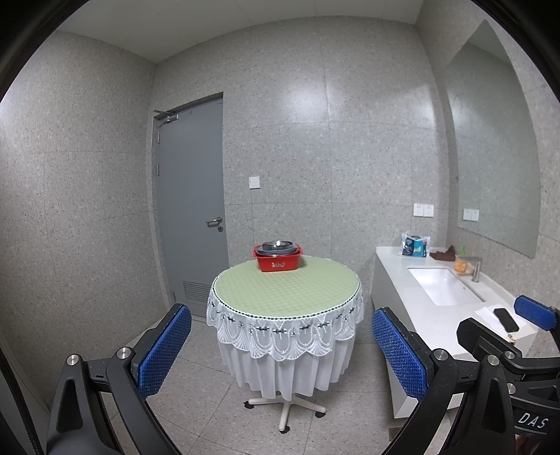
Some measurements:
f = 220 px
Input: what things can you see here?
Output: there's a door, a round table with a green and white cloth, a red tub with metal bowls, a counter with a sink, a mirror, some wall switches, a few small items on the counter and the gripper's fingers.
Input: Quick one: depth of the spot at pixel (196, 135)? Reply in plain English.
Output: Roughly 1.70 m.
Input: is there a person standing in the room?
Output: no, nobody is in view.
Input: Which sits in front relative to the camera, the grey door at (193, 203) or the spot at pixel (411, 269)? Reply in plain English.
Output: I'd say the spot at pixel (411, 269).
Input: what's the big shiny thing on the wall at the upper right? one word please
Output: mirror
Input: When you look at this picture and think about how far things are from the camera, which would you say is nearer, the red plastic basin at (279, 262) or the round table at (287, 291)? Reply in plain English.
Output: The round table sits closer.
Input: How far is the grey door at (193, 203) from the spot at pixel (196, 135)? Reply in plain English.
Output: Somewhere around 0.63 m.
